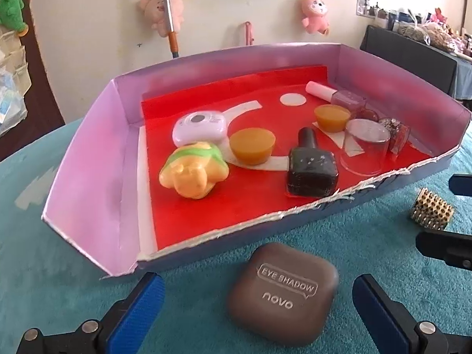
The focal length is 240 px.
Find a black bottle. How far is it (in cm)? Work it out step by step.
Position in the image: (312, 168)
Opposite edges: (288, 160), (336, 163)
Size in pixels = sqrt((336 - 288)^2 + (163 - 160)^2) = 48 px
Actual size ≈ 3.3 cm
Distance = focal length * actual size / size in pixels = 240 * 3.3 / 48 = 16.5 cm
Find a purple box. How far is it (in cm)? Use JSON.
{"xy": [87, 178], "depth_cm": 12.7}
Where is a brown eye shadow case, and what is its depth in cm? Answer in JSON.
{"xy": [283, 298], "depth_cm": 10.6}
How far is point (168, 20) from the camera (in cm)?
73.0
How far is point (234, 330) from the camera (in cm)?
11.2
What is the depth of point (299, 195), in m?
0.16
